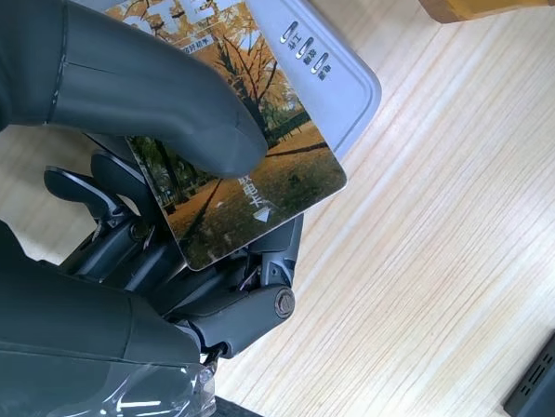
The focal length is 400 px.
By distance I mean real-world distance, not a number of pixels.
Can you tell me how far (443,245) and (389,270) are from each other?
3.6 cm

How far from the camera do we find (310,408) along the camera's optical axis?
0.236 meters

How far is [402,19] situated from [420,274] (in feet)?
0.448

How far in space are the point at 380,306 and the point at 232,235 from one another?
140 mm

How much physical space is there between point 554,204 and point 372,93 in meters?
0.166

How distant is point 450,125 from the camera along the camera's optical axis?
216 mm

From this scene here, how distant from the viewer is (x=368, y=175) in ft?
0.684

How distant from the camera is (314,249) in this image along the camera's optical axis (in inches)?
8.27

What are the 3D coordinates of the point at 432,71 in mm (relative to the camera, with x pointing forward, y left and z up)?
(204, -77, 68)

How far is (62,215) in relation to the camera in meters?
0.172

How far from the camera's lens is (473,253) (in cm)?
24.5

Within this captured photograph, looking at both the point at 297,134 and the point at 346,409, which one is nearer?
the point at 297,134

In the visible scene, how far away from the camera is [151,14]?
0.119 meters

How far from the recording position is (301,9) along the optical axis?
143 millimetres

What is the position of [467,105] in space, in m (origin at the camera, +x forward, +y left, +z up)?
(0.216, -0.099, 0.054)

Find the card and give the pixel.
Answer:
(258, 174)

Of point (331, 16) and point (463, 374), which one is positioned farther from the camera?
point (463, 374)

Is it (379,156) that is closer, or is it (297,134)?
(297,134)
